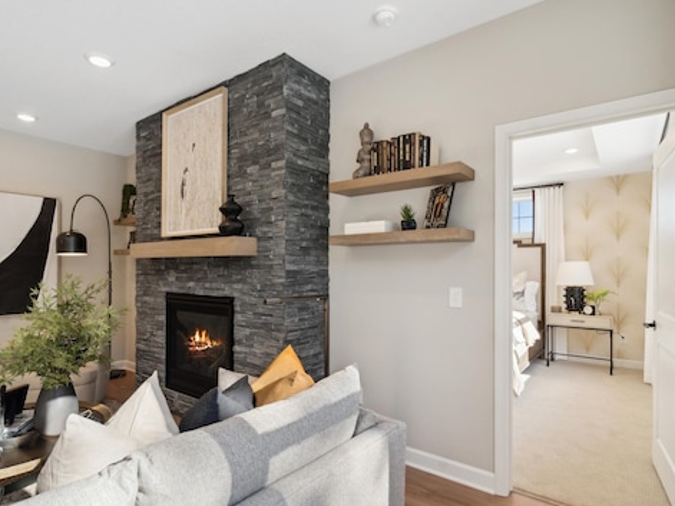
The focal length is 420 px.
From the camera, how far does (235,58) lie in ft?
9.78

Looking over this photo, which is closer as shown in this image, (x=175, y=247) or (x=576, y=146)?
(x=175, y=247)

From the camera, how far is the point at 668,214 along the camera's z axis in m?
2.43

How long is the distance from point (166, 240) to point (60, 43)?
5.41 feet

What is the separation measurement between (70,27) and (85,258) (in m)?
3.10

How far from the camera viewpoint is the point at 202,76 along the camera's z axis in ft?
10.7

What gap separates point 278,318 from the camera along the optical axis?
287cm

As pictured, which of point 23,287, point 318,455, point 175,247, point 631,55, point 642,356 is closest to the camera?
point 318,455

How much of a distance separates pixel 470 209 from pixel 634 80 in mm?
976

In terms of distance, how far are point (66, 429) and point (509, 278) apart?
217 cm

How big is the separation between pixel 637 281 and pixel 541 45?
13.9 ft

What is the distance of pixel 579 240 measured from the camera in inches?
225

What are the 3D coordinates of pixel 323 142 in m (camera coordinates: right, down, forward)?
(-0.11, -0.83, 3.19)

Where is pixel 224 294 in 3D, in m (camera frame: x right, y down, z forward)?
(-0.89, 0.33, 3.27)

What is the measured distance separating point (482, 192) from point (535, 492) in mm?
1740

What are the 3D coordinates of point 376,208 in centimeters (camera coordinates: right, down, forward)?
(27, -31, 294)

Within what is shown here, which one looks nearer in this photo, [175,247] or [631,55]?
[631,55]

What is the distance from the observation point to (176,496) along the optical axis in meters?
0.95

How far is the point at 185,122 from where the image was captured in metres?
3.61

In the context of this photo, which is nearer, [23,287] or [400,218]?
[400,218]

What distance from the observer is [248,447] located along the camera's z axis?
3.72 ft

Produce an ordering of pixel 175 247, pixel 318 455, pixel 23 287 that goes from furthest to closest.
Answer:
pixel 23 287 > pixel 175 247 > pixel 318 455

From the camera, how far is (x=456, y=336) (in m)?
2.54
